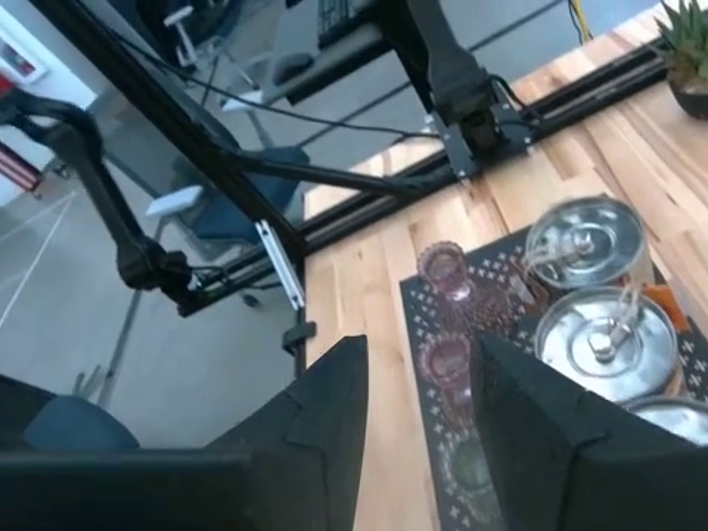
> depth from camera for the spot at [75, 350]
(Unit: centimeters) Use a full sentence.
The distance from the camera to the spot at [75, 350] is 295.4 cm.
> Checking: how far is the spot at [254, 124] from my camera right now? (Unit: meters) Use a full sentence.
The range from the camera to the spot at [254, 124] is 2.733 m.
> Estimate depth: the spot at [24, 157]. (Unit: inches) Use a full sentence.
The range from the camera to the spot at [24, 157] is 191.9 in.
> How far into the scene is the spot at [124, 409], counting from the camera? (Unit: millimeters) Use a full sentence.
Measured from the camera, the spot at [124, 409] is 2321 mm away.
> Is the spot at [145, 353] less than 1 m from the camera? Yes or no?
no
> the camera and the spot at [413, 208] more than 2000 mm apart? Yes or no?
no
